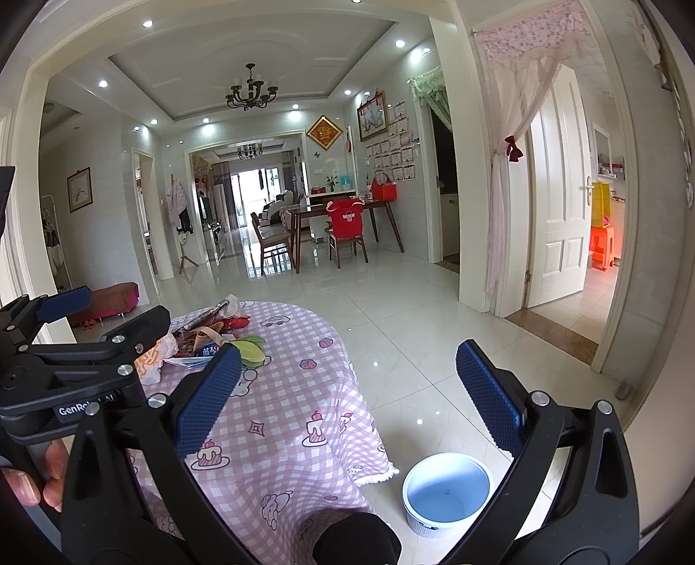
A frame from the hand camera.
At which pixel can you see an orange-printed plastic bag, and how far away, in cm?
column 153, row 361, 35 centimetres
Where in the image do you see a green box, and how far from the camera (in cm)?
I can't answer that: there isn't a green box in the photo.
